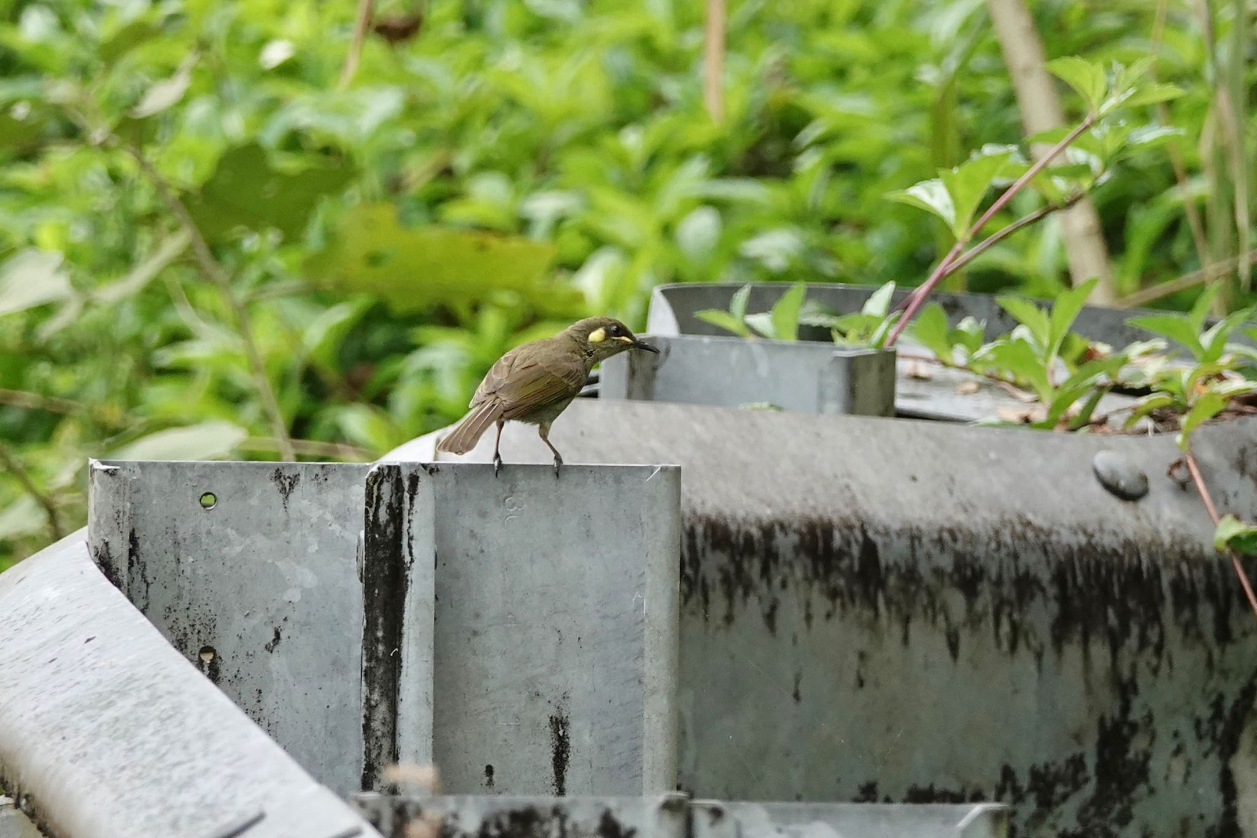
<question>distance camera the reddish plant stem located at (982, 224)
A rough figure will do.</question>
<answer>Roughly 5 feet.</answer>
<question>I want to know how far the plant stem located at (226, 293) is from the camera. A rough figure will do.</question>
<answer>Roughly 6 feet.</answer>
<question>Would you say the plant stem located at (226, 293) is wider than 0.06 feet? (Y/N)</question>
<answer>N.</answer>
